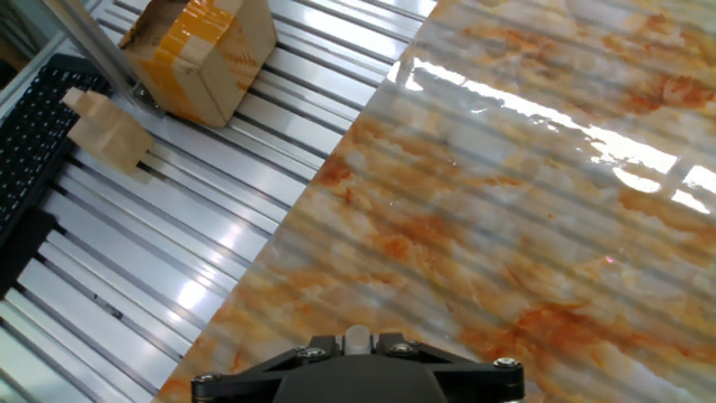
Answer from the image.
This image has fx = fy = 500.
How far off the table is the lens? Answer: 20.8in
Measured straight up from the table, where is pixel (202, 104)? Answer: 2.0in
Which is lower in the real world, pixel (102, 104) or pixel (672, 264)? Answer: Pixel (672, 264)
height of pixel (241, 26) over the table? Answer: 3.6in
